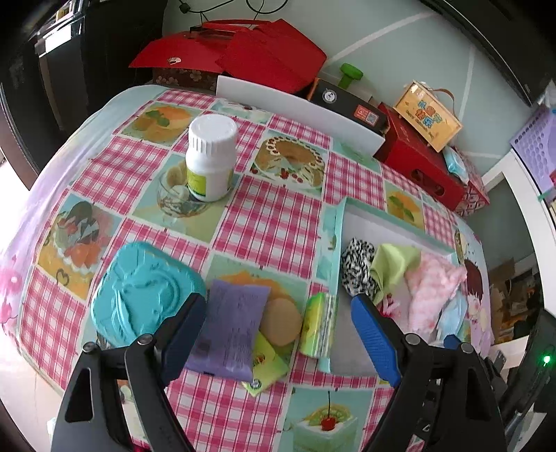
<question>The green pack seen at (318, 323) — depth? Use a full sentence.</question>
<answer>The camera sees the green pack seen at (318, 323) at a depth of 185 millimetres.</answer>
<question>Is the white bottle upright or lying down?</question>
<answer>The white bottle is standing upright.</answer>
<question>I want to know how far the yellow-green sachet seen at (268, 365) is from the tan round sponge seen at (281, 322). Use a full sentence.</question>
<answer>Measured point to point, the yellow-green sachet seen at (268, 365) and the tan round sponge seen at (281, 322) are 48 millimetres apart.</answer>
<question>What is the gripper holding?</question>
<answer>Nothing</answer>
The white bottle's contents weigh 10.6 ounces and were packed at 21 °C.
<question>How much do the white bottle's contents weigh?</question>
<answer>The white bottle's contents weigh 10.6 ounces.</answer>
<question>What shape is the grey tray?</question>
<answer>Rectangular with raised sides</answer>
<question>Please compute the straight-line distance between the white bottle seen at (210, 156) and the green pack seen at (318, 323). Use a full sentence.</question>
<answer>The Euclidean distance from the white bottle seen at (210, 156) to the green pack seen at (318, 323) measures 190 millimetres.</answer>
